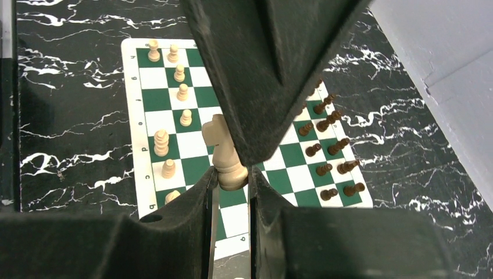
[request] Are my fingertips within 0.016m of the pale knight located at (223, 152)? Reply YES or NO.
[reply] NO.
